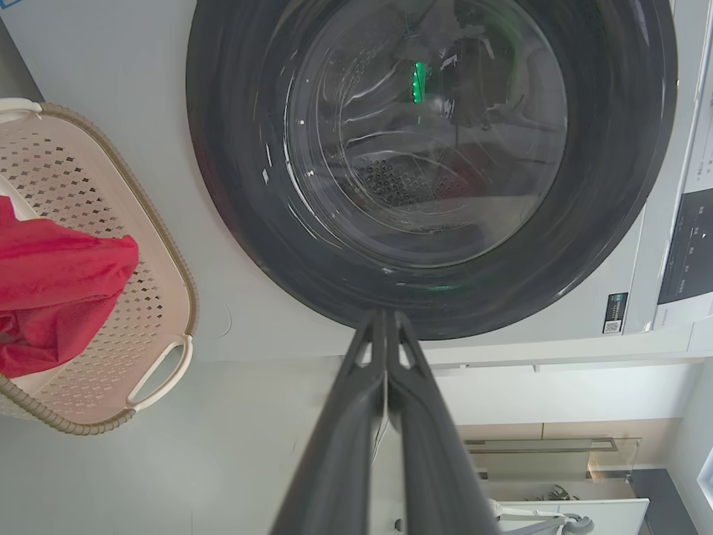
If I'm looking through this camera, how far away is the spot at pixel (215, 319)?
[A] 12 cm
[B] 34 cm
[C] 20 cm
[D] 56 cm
D

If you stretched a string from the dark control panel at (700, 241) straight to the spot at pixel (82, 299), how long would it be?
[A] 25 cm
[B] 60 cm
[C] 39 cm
B

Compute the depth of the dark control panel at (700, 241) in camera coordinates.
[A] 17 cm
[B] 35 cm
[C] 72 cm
B

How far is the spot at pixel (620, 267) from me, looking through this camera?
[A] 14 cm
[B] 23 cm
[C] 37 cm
C

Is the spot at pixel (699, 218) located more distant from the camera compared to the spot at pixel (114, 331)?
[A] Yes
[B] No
B

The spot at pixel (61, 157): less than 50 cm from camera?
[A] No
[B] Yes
B

